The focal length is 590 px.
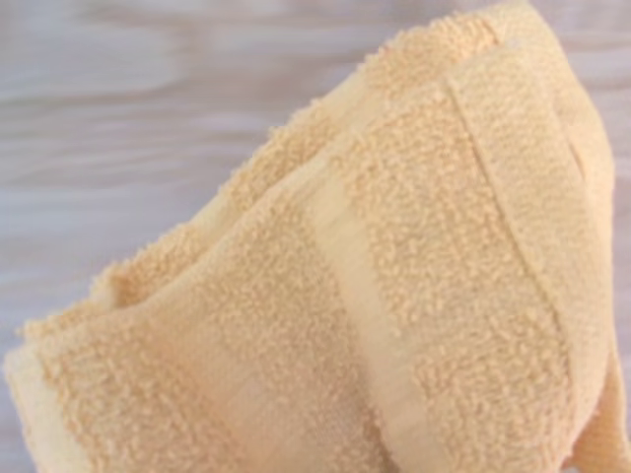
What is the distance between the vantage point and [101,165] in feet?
0.550

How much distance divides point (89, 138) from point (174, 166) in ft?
0.081

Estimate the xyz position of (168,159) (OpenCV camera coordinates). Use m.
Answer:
(-0.045, -0.023, 0.169)

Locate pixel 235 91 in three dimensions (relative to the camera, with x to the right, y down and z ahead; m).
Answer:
(-0.026, -0.044, 0.174)

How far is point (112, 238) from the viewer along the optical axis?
164mm

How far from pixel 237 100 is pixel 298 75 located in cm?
2.0

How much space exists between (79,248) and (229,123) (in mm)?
54

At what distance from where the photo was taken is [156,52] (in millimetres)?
174

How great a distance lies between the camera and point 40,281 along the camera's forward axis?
0.161 metres

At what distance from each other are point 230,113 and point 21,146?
0.058m

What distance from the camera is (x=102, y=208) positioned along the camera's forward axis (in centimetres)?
16.6

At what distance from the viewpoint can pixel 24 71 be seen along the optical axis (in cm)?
16.9

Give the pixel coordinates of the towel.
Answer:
(375, 296)

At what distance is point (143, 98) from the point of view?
0.172m

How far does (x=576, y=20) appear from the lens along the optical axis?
0.187 metres
